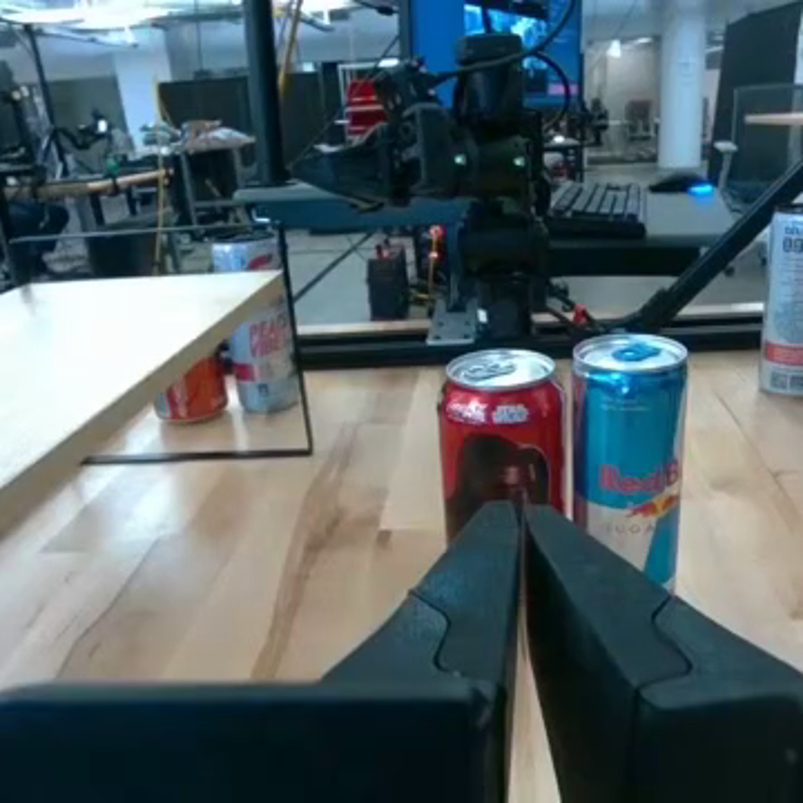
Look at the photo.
How far across, left or right, is the blue can at pixel (632, 371) from the jaws?
A. right by 0.067 metres
B. left by 0.067 metres
=> A.
Is the red can at pixel (502, 398) at a distance of less than 0.5 metres from the tips of the gripper fingers?
A. Yes
B. No
=> A.
Forward gap along the approach axis between gripper tips and the blue can at pixel (632, 371)?
A. 0.336 metres
B. 0.549 metres
C. 0.205 metres
D. 0.125 metres
=> C.
